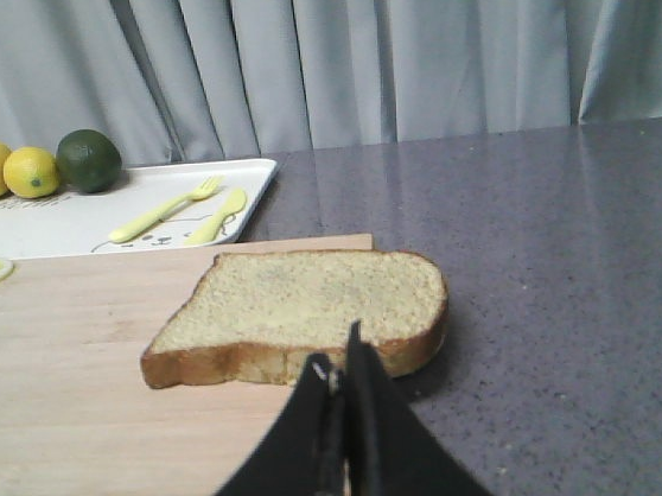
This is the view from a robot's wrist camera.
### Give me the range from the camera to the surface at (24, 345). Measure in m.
0.331 m.

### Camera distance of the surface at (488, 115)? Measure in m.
0.750 m.

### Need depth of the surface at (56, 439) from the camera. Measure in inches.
10.0 in.

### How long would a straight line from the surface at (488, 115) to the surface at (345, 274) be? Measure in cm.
50.0 cm.

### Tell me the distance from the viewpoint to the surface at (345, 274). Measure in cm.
32.8 cm.

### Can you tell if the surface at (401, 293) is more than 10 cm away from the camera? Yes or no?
Yes.

